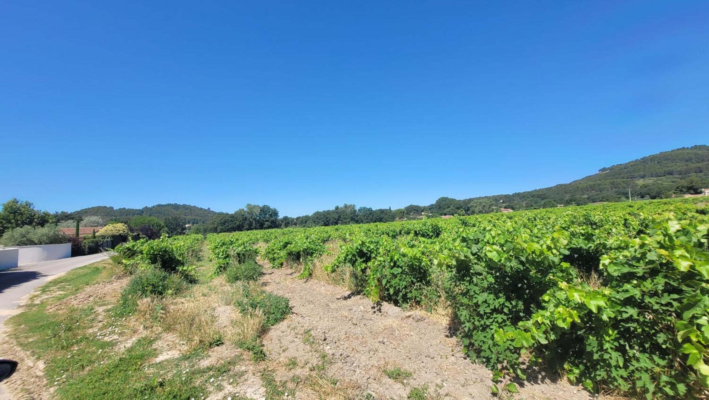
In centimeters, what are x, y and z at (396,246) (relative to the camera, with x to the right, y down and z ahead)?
(105, 116, 691)

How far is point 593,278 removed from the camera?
5.30 m

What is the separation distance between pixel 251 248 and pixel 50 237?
114ft

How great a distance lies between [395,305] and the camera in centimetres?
604

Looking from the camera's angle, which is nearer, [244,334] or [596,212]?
[244,334]

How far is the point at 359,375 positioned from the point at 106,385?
3610mm

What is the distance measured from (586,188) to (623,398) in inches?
3960

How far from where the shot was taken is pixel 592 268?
213 inches

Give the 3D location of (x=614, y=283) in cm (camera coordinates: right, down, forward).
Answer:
(256, 83, 272)

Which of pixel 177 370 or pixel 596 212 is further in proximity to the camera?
pixel 596 212

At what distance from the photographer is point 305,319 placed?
5879 mm

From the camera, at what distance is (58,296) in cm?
965

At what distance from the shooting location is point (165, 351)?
5078 mm

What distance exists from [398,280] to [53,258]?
38.5 metres

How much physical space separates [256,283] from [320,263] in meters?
2.29

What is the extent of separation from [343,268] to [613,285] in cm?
658

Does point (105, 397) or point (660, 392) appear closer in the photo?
point (660, 392)

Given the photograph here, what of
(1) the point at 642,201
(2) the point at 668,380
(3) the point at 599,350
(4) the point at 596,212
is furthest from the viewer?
(1) the point at 642,201

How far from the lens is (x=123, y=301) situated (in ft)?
25.2

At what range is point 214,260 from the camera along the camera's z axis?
664 inches

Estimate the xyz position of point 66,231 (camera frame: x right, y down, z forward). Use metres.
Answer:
(-52.17, 5.69, 50.06)

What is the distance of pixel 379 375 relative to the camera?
3740mm

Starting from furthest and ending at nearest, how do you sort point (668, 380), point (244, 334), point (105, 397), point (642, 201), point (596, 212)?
point (642, 201), point (596, 212), point (244, 334), point (105, 397), point (668, 380)
